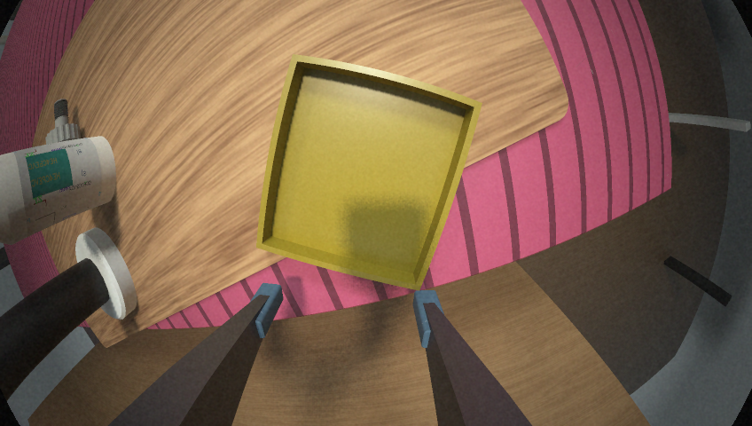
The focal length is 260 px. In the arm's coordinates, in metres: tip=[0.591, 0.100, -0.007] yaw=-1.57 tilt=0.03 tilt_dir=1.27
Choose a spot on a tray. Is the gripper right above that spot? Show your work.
Tray: pixel (363, 169)
Going straight down, the gripper lands at: (352, 267)
Gap right in the image ≈ 0.005 m
Gap up in the image ≈ 0.054 m
Image right, in the arm's axes = (cos(yaw), sin(yaw)) = (cos(-1.57), sin(-1.57)) = (0.001, -1.000)
Image up, in the arm's axes = (-sin(yaw), cos(yaw)) = (1.000, 0.001)
Move = gap right * image right + gap up * image up = 0.005 * (0.001, -1.000) + 0.054 * (1.000, 0.001) = (0.054, -0.005) m
Target = tip + move = (0.591, 0.100) + (0.054, -0.005) = (0.645, 0.095) m
Length of the move = sqrt(0.054^2 + (-0.005)^2) = 0.054 m
Lined up (within 0.02 m)? 0.054 >= 0.02, so no
